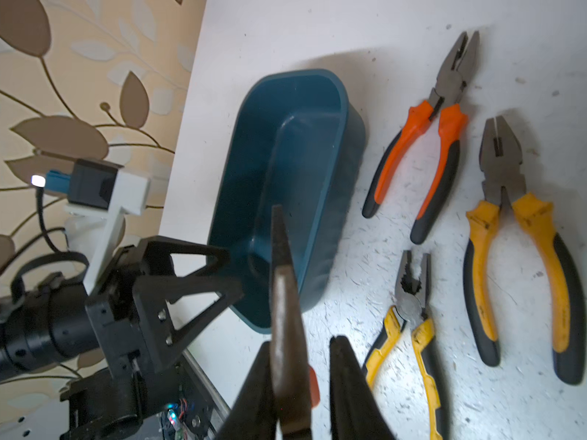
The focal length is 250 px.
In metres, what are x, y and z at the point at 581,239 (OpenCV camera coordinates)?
(0.186, 0.012, 0.154)

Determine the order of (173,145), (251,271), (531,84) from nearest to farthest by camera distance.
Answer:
(531,84), (251,271), (173,145)

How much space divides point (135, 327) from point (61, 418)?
326 mm

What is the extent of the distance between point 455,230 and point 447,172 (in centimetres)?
4.5

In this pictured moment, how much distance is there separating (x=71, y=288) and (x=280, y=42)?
37.3 centimetres

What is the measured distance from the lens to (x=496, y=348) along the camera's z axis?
167mm

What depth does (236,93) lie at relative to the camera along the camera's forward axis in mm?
428

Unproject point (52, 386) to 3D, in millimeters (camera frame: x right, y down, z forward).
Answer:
(-569, 367, 602)

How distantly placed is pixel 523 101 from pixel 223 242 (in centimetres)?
34.0

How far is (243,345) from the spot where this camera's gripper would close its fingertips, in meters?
0.30

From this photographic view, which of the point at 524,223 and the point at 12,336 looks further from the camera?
the point at 12,336

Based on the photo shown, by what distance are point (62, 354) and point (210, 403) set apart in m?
0.27

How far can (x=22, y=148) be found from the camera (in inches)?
18.67

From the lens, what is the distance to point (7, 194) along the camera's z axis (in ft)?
1.56

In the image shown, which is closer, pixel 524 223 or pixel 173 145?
pixel 524 223

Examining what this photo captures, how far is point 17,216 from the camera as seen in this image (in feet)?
1.62

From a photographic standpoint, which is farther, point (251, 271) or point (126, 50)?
point (126, 50)

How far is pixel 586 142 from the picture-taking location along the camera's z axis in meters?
0.16

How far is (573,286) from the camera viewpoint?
144 mm

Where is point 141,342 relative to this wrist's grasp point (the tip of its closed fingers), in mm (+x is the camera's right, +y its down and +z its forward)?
(-114, 35, 89)

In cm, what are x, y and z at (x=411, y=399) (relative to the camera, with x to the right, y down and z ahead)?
(10.0, 14.2, 20.9)

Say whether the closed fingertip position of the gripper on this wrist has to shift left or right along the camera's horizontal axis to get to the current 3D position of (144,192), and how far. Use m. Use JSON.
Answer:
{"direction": "left", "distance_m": 0.118}

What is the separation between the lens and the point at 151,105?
596 mm

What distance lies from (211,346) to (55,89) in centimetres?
54.4

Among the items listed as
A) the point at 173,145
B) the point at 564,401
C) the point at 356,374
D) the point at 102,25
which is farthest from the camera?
the point at 173,145

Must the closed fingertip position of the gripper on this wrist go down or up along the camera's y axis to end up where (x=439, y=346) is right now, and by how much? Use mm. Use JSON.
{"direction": "down", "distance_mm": 47}

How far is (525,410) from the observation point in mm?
163
